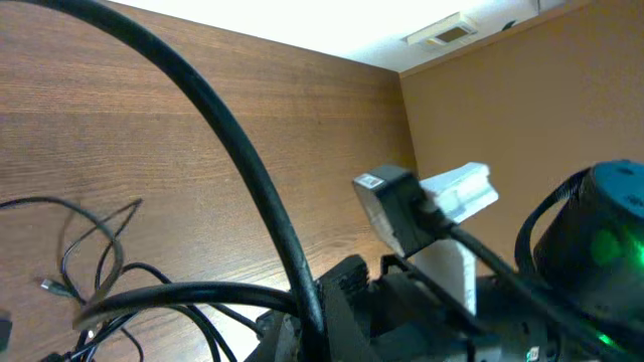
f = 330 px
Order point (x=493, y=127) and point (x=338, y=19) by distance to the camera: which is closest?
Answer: Between point (x=338, y=19) and point (x=493, y=127), the nearer to the camera turns out to be point (x=338, y=19).
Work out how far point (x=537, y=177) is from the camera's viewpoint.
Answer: The camera is separated from point (x=537, y=177) by 80.0 cm.
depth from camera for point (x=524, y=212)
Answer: Looking through the camera, point (x=524, y=212) is about 82.4 cm away.
